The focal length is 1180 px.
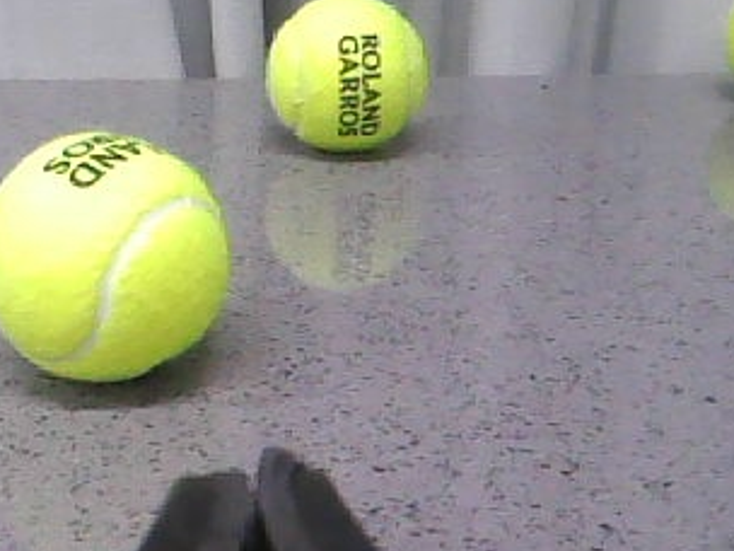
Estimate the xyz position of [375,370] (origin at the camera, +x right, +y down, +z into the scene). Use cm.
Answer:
(0.2, 2.7, 33.2)

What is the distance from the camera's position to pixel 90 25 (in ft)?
2.027

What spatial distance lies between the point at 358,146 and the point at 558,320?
0.166 metres

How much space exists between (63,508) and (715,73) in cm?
50.5

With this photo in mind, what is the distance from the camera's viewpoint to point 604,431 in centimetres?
30.8

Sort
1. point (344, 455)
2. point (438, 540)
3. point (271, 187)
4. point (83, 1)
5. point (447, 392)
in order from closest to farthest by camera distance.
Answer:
point (438, 540), point (344, 455), point (447, 392), point (271, 187), point (83, 1)

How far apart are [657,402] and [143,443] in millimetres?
136

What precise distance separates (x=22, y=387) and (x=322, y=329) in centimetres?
9.1

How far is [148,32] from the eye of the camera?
2.044 ft

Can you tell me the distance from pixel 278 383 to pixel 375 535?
0.072 m

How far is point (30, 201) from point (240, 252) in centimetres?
12.9

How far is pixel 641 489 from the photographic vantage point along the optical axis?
28.4 cm

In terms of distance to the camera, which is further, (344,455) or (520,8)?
(520,8)

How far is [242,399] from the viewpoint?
314 millimetres

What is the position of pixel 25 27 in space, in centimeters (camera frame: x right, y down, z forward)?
(-18.1, -13.1, 61.5)

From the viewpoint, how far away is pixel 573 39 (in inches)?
26.09

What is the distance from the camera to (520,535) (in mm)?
265

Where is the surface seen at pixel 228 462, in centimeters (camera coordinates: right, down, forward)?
(-3.4, 4.5, 28.6)

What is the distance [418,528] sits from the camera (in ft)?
0.869

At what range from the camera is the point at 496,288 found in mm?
389

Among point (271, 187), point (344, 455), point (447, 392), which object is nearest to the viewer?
point (344, 455)

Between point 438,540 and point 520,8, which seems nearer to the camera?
point 438,540

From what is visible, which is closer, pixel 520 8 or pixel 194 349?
pixel 194 349
